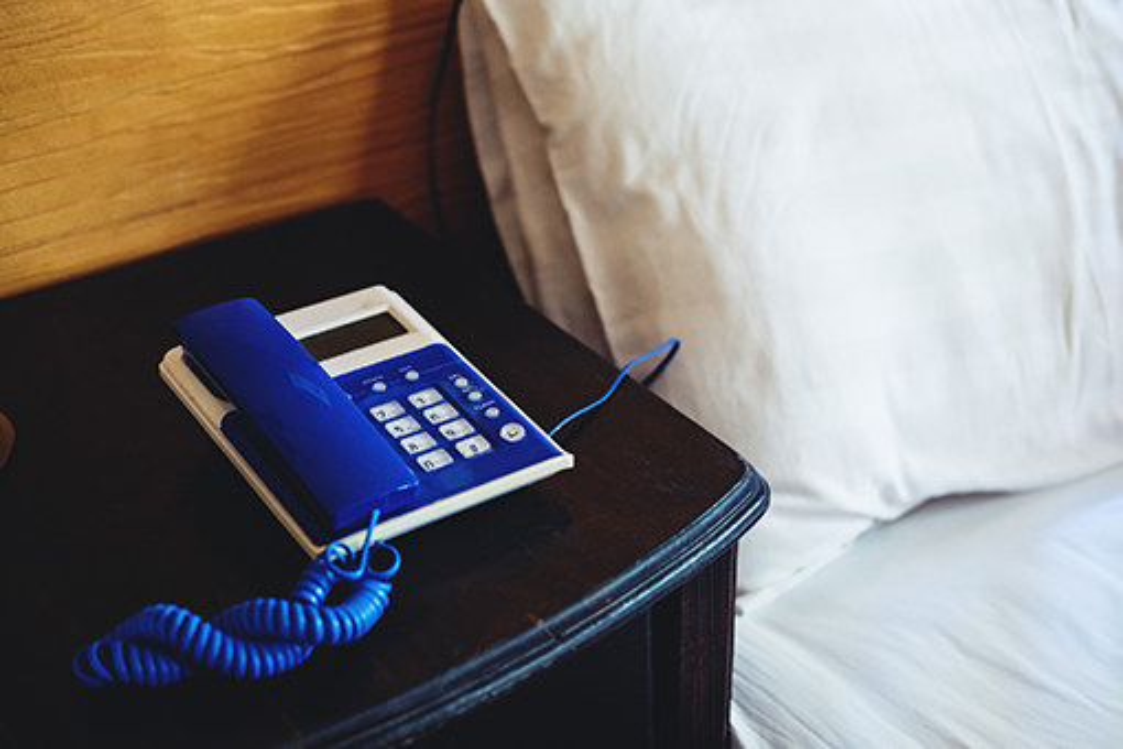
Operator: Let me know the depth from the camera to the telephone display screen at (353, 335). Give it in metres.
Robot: 0.933 metres
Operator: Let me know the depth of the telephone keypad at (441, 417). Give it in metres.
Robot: 0.862 metres
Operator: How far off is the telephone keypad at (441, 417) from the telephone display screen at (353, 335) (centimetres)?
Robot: 10.5 centimetres
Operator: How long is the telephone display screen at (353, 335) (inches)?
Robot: 2.4 inches
